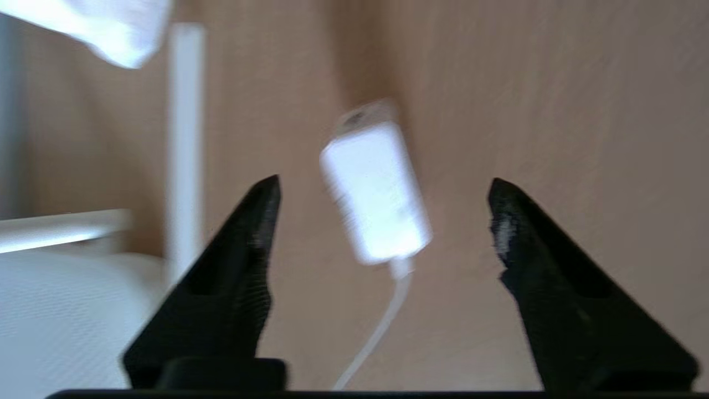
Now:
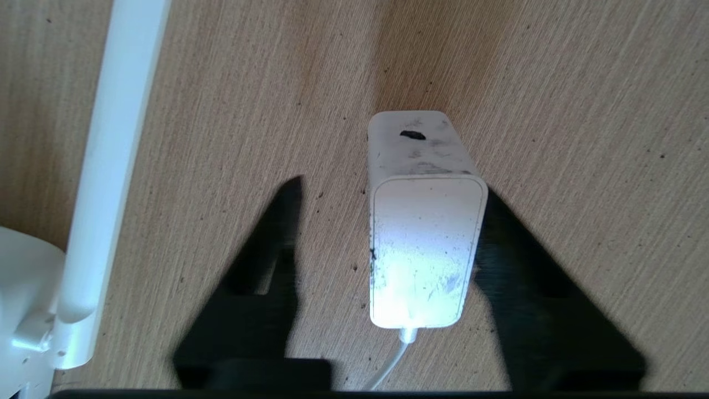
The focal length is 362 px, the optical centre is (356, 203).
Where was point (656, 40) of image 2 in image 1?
out of view
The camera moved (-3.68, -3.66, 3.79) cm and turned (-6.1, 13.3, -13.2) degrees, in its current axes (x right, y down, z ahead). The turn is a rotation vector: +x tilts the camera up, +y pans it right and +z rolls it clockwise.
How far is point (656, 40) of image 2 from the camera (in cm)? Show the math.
Same point in image 1: out of view, so can't triangulate
Estimated depth ≈ 12.5 cm
